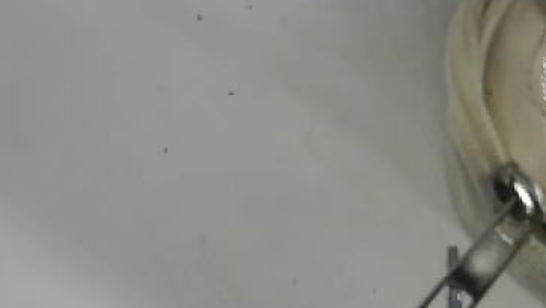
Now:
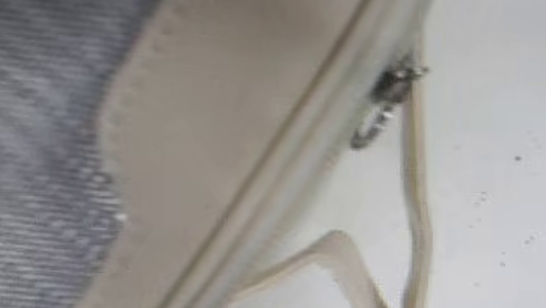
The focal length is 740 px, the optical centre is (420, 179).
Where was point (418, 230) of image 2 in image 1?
out of view
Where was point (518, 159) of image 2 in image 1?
out of view
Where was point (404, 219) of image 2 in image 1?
out of view
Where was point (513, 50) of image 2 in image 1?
out of view
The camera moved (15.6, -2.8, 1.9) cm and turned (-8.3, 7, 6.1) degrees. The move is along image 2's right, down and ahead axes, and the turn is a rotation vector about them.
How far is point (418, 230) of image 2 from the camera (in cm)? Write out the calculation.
In image 1: out of view, so can't triangulate
Depth ≈ 26.3 cm
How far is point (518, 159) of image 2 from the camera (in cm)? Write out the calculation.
In image 1: out of view, so can't triangulate
Depth ≈ 26.6 cm
